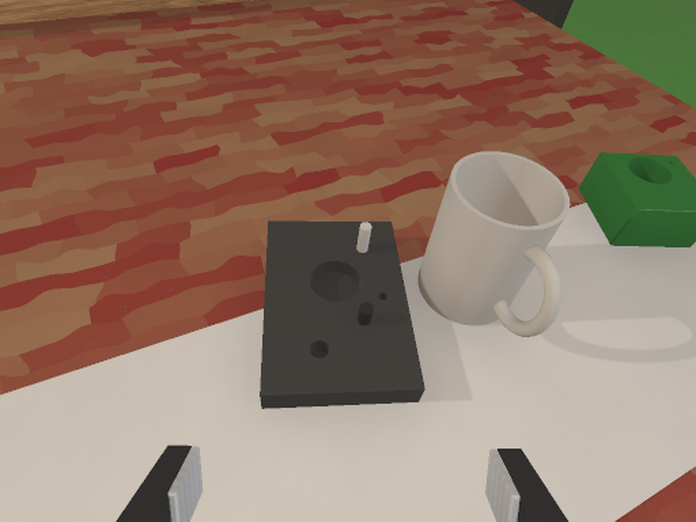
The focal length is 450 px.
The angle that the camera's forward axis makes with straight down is 41°.
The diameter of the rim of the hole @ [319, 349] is 1.2 cm.
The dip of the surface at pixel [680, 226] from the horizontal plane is 90°.
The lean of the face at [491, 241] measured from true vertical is 0°.
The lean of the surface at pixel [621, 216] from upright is 0°.
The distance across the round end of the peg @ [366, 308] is 0.9 cm.
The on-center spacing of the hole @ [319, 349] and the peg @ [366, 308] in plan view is 3.7 cm.
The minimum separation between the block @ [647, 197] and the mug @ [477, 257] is 11.3 cm.
